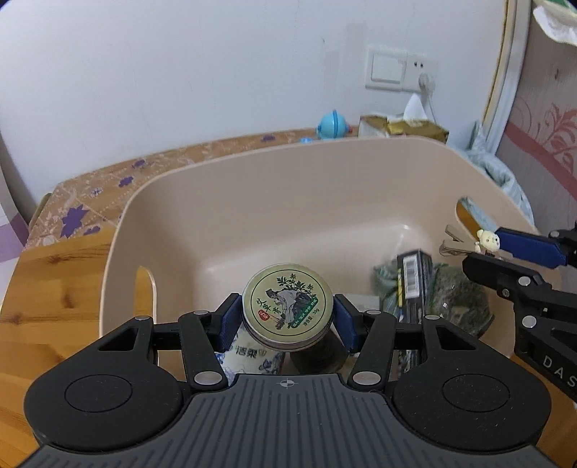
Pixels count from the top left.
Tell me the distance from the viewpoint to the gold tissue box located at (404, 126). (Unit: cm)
Around 36.3 cm

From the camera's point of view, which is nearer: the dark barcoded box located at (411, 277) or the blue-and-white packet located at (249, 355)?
The blue-and-white packet

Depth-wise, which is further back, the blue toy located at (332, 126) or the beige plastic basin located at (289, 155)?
The blue toy

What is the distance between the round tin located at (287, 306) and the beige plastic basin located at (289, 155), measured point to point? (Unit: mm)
Around 130 mm

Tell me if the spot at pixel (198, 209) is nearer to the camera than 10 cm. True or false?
False

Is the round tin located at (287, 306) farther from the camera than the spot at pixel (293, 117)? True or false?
False

